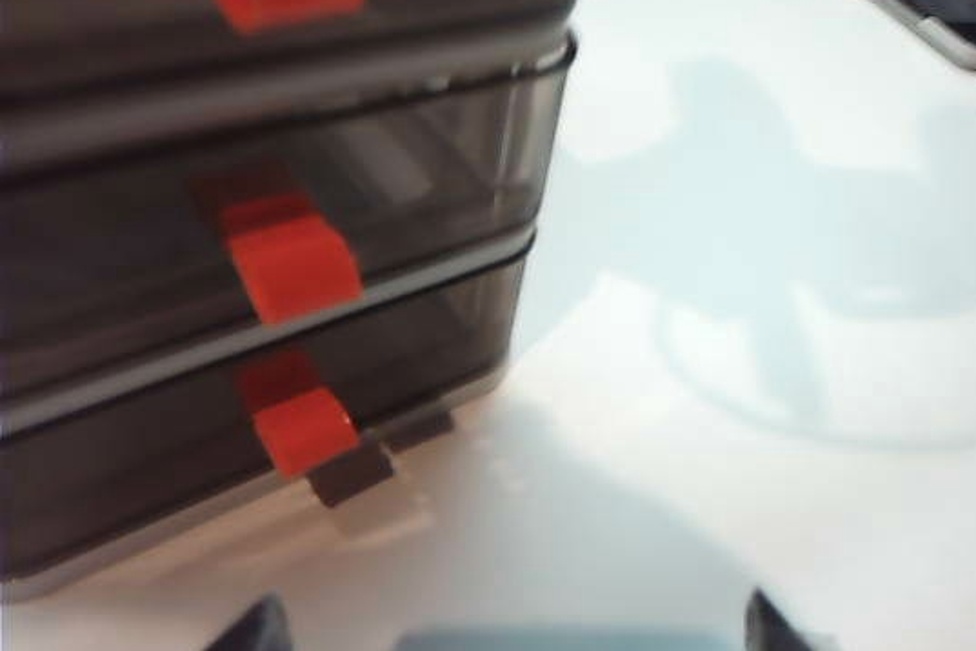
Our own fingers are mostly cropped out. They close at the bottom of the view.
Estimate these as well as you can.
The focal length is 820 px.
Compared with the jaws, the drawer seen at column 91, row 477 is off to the left.
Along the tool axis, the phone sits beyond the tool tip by 38.6cm.
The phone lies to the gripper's right.
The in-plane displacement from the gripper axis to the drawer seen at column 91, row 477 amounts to 8.3cm to the left and 2.2cm down.
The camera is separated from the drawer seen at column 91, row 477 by 15.0cm.
